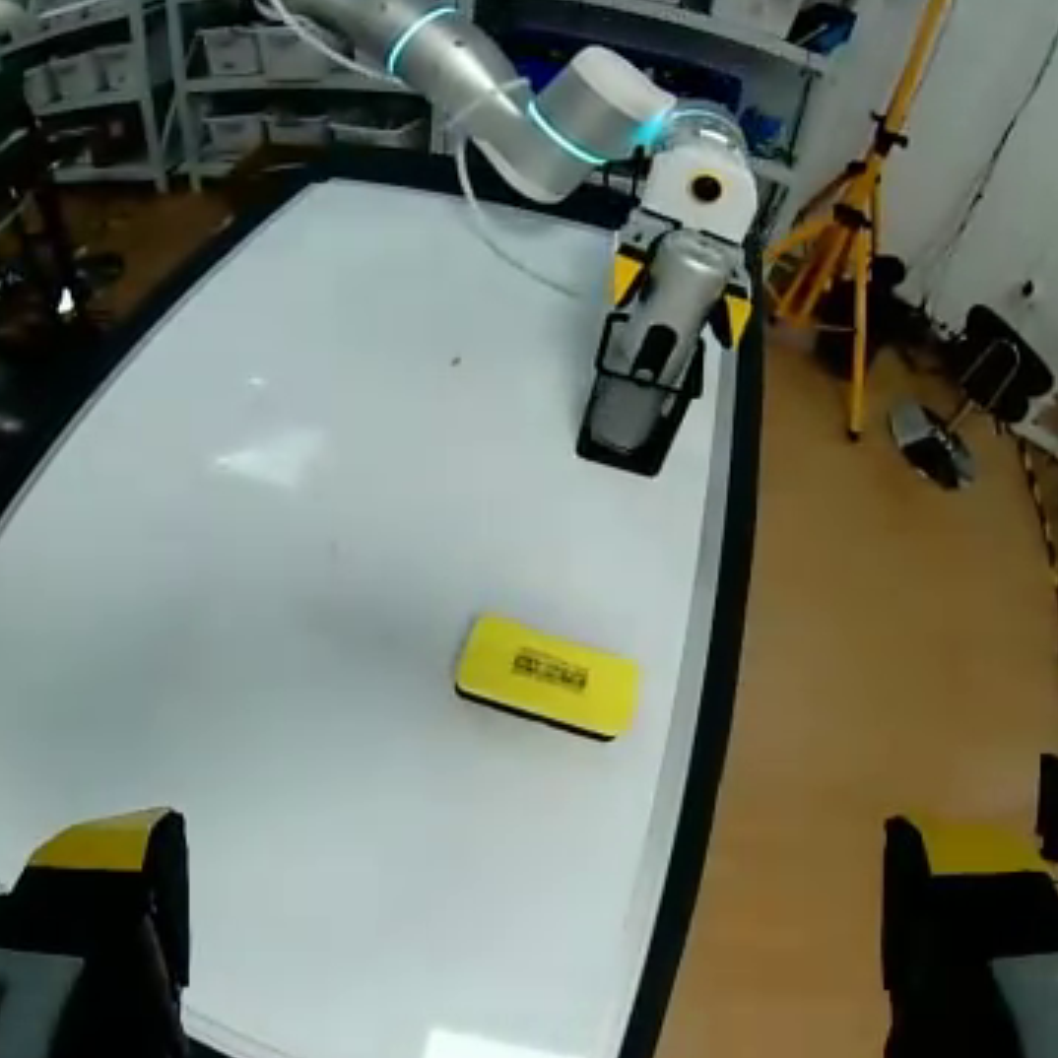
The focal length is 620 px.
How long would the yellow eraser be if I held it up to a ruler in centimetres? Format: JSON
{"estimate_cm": 11.1}
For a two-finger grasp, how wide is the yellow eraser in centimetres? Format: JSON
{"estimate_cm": 5.4}
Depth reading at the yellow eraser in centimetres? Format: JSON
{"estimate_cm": 37.7}
